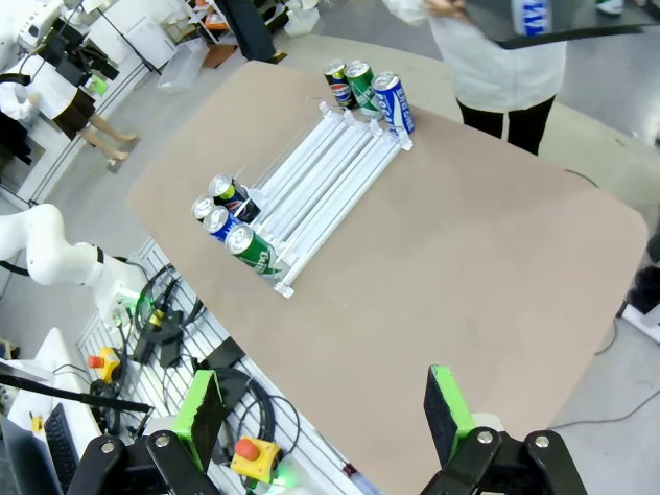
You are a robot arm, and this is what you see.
Prompt: Is it point <533, 345> or point <121, 74> that's farther from the camera?
Response: point <121, 74>

Prompt: What's the camera depth reading for point <279, 358> (centimetres)? Number only.
Response: 62.5

Prompt: Depth-wise, which is further back, point <386, 339> or point <595, 403>?
Response: point <595, 403>

Prompt: Which of these is closer to the viewer: point <102, 238> or point <457, 181>?
Response: point <457, 181>

Prompt: What's the as-the-crow-flies distance from point <386, 339> to point <533, 345> (centimetres)? Number only.
Response: 22.4

Prompt: distance point <457, 181> and point <121, 74>
Give it in centimetres. Number only.
Response: 435.4

